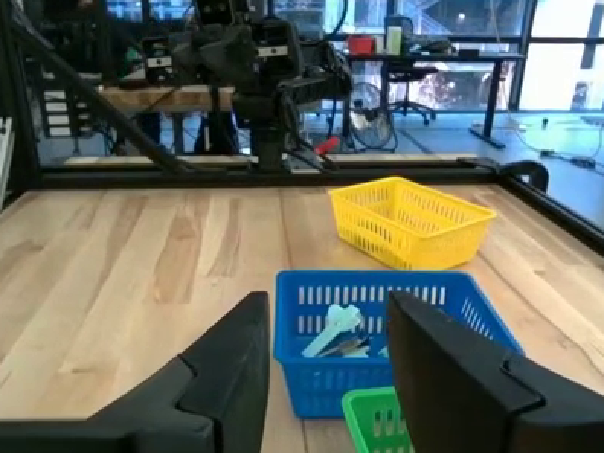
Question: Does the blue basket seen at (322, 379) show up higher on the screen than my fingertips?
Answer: No.

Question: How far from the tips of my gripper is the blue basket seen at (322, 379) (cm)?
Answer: About 20.8 cm.

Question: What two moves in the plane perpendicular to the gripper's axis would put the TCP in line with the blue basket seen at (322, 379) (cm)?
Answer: Right by 0.7 cm / down by 13.4 cm.

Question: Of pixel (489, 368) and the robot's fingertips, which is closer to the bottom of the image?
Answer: Pixel (489, 368).

